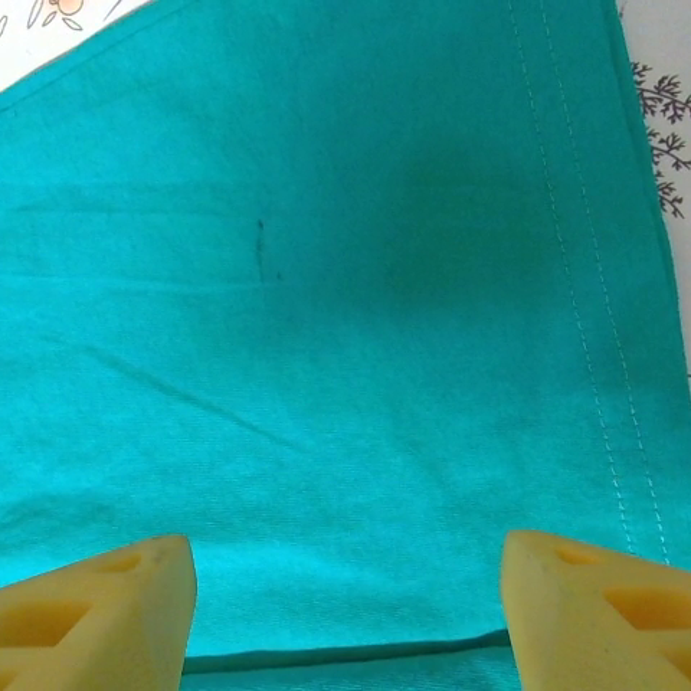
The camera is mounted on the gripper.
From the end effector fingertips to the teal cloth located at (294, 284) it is 2.8 inches.
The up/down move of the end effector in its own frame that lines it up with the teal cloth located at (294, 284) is 1.0 inches up.
